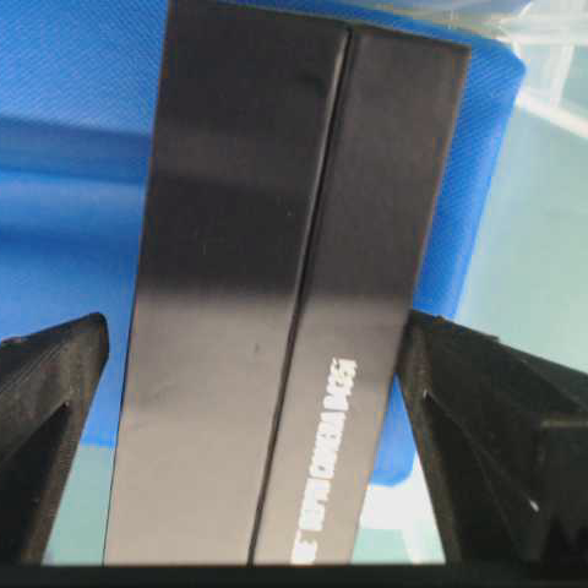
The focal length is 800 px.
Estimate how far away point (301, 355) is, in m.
0.153
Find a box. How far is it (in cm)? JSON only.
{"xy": [281, 306], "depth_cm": 15.0}
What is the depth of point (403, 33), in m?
0.134
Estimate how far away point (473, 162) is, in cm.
22.7
